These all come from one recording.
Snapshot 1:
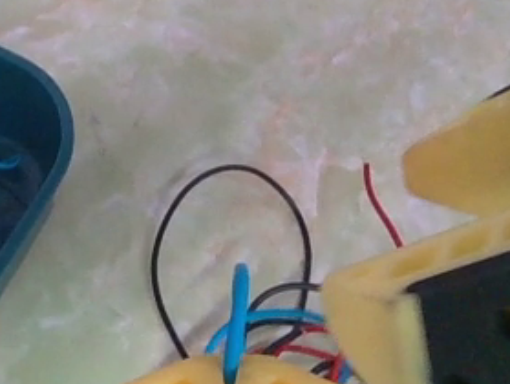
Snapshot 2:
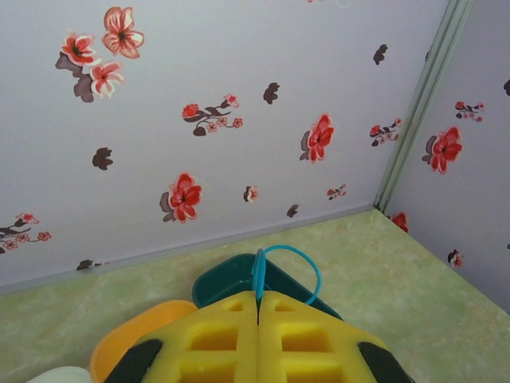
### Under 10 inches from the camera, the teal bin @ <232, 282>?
no

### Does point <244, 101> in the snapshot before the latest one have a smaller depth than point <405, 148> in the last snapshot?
yes

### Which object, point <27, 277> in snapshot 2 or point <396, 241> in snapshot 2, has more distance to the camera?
point <396, 241> in snapshot 2

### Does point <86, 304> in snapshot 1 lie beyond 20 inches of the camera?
no

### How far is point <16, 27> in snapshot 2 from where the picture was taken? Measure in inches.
around 15.9 inches

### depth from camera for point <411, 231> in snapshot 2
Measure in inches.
around 34.9 inches

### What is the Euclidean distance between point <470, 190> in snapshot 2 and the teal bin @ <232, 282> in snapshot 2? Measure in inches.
around 23.2 inches

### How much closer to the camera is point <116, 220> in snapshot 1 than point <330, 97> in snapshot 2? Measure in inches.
11.8 inches

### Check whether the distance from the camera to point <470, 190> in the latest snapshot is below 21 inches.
no

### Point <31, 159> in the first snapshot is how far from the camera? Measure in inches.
around 14.7 inches

